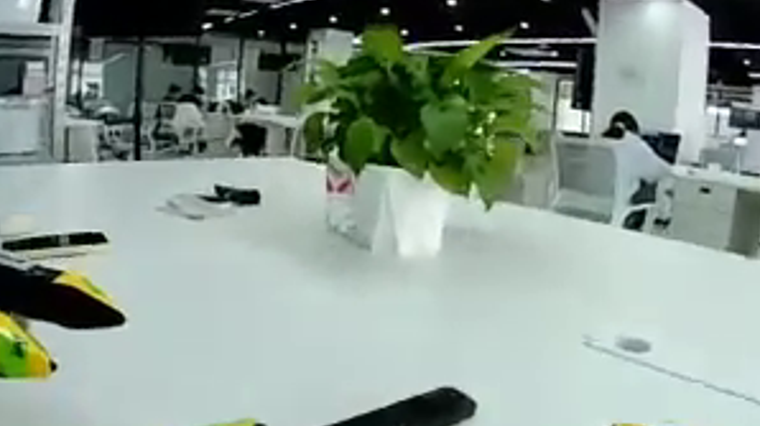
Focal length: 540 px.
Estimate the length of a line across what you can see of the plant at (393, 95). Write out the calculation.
Real span ≈ 34.6 cm
Edges: (314, 75), (537, 131)
Span in pixels = √((537 - 314)² + (131 - 75)²) = 230 px
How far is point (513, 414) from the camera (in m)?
0.368
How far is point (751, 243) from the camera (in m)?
3.009
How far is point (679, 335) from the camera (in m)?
0.526
